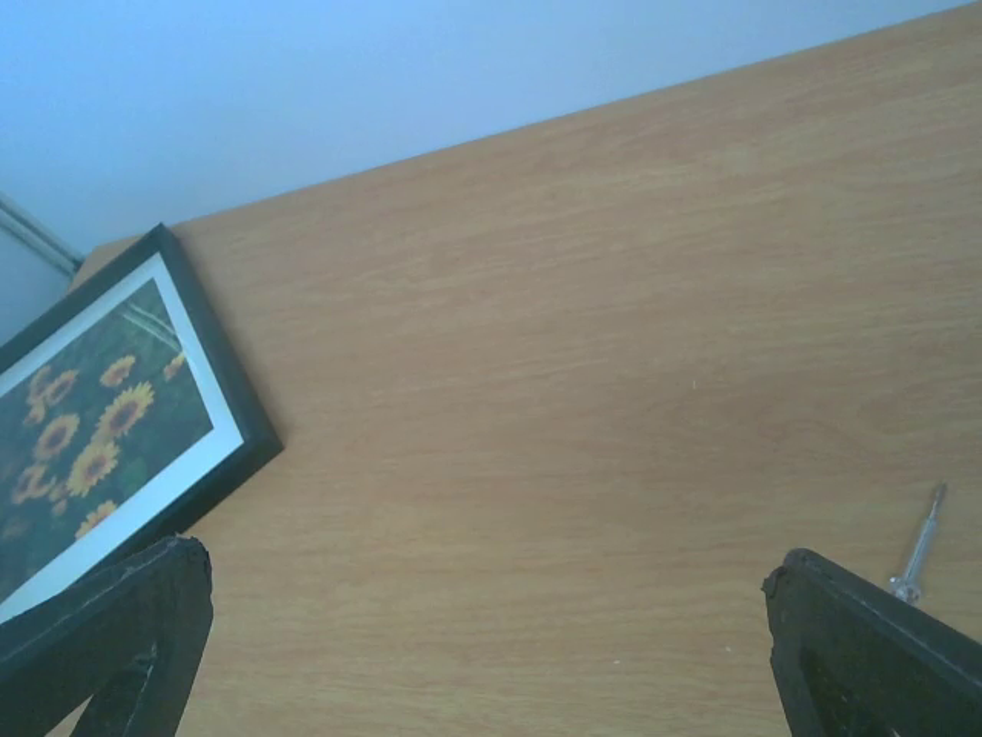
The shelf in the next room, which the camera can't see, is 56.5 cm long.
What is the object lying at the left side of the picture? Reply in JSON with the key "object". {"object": "framed sunflower picture"}
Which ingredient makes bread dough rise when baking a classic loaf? Yeast
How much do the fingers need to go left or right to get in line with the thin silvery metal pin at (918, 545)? right by 8.4 inches
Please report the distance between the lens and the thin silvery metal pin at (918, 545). about 11.7 inches
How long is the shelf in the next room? 56.5 cm
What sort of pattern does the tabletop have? Light brown wood grain
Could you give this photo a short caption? A robot gripper over a mostly bare table
